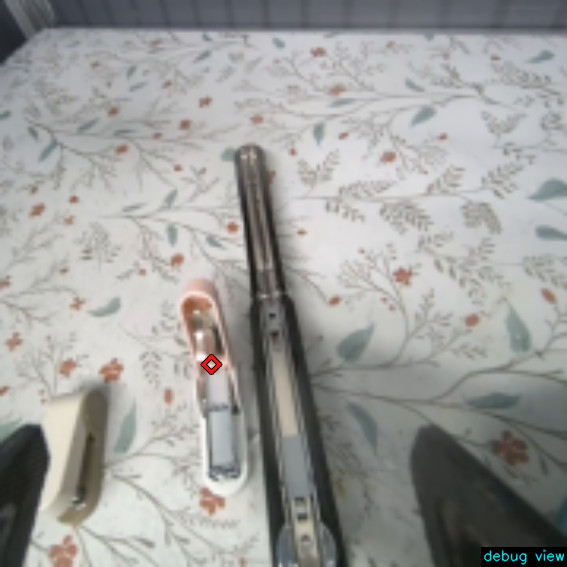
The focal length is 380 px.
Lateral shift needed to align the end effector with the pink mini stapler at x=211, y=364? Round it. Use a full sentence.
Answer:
The lateral offset of the pink mini stapler at x=211, y=364 from the gripper fingertips is 1cm to the left.
